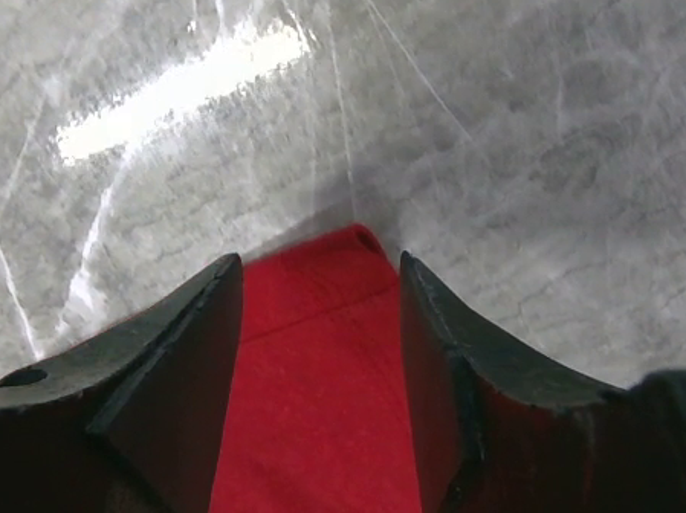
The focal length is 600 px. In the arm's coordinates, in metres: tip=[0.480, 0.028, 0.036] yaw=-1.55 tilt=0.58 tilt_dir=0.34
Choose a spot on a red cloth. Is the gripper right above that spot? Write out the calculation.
Red cloth: at (315, 484)
Spot straight below the gripper: (332, 243)
Offset right in the image ~ -0.007 m
Offset up in the image ~ -0.090 m
Image right, in the arm's axes = (cos(yaw), sin(yaw)) = (cos(-1.55), sin(-1.55)) = (0.021, -1.000)
Image up, in the arm's axes = (-sin(yaw), cos(yaw)) = (1.000, 0.021)
Move = offset right * image right + offset up * image up = -0.007 * (0.021, -1.000) + (-0.090) * (1.000, 0.021) = (-0.090, 0.005) m
New position = tip + move = (0.480, 0.028) + (-0.090, 0.005) = (0.390, 0.033) m
Length of the move = sqrt((-0.090)**2 + 0.005**2) = 0.090 m
Lined up (within 0.02 m)? 0.090 >= 0.02, so no
